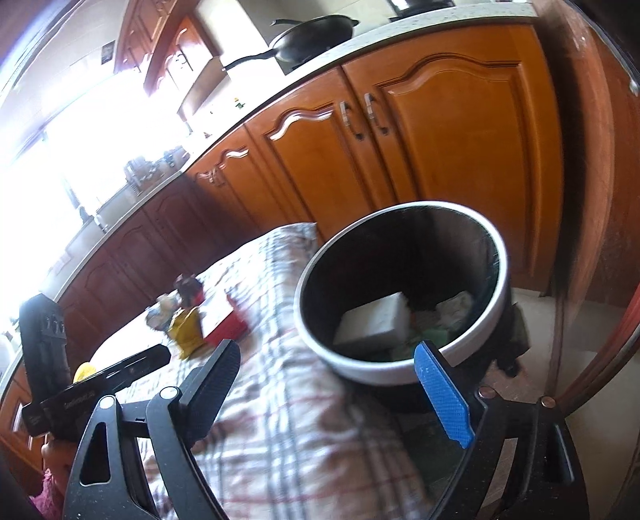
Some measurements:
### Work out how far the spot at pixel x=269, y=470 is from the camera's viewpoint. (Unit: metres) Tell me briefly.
Roughly 0.14 m.

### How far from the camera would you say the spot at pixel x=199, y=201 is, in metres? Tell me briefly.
Roughly 1.45 m.

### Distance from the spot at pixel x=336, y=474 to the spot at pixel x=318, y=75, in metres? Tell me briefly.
That's roughly 0.71 m.

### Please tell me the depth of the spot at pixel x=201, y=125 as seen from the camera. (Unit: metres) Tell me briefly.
Somewhere near 1.72 m.

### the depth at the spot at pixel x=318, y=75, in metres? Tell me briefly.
0.46 m or so.

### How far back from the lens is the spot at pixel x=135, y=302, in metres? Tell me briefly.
About 1.24 m from the camera.

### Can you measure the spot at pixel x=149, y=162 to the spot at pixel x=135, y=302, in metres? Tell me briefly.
Looks like 1.06 m.

